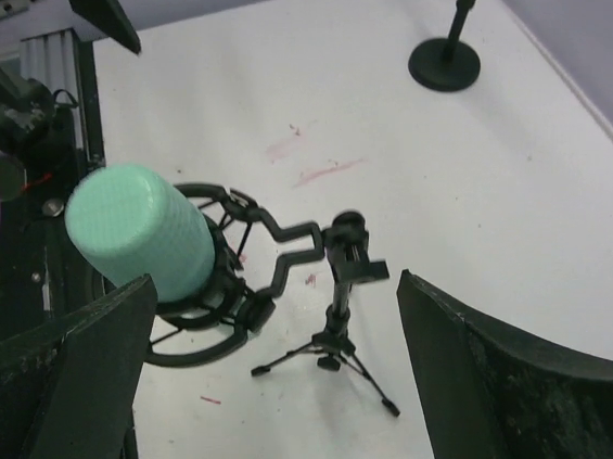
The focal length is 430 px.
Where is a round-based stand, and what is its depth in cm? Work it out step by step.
Pixel: (438, 75)
Edges: (410, 58), (478, 72)
Span in the image = sqrt((478 - 410)^2 + (72 - 58)^2) = 69 px
Physical span ≈ 10.6 cm
Distance = focal length * physical span / span in the image = 430 * 10.6 / 69 = 66.1 cm
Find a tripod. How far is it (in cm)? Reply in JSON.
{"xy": [345, 239], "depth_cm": 20.4}
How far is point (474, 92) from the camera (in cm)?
65.0
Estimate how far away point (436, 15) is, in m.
0.73
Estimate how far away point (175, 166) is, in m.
0.62
